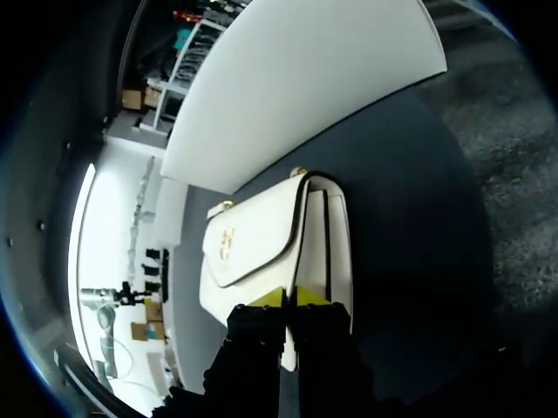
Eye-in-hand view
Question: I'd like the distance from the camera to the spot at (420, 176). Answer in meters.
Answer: Its depth is about 0.107 m.

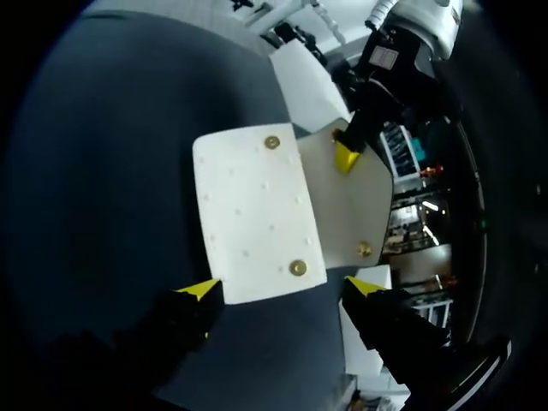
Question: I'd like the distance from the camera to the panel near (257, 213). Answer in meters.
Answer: Its depth is about 0.196 m.

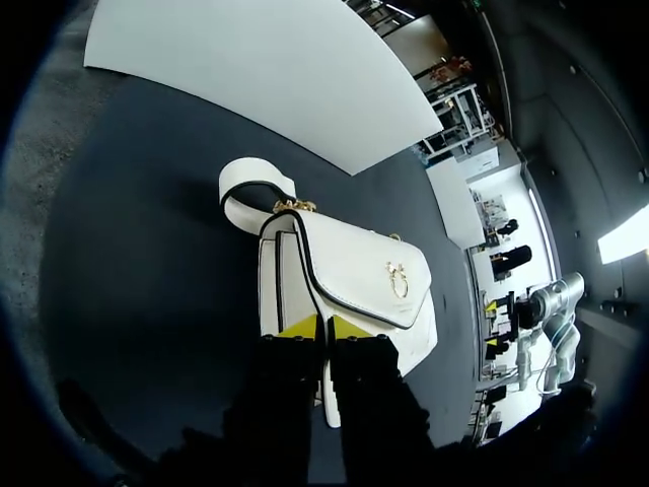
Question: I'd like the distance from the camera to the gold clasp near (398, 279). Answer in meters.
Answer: Its depth is about 0.166 m.

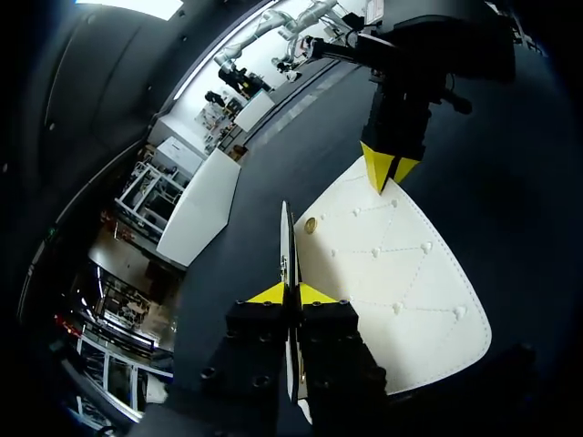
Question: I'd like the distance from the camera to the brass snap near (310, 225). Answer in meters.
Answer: Its depth is about 0.206 m.

